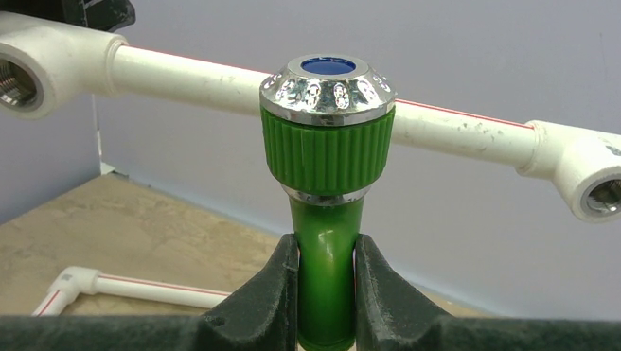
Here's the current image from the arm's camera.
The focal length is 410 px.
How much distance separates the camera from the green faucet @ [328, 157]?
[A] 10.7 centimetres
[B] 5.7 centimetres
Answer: [A]
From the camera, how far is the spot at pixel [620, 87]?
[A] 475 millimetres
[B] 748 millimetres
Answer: [A]
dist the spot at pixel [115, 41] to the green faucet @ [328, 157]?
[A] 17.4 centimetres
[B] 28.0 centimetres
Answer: [A]
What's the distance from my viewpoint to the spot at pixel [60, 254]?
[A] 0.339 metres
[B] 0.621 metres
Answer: [B]
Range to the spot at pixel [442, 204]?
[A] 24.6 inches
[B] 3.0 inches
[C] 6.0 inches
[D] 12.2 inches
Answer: [A]
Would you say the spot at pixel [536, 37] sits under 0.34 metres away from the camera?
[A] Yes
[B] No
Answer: [B]
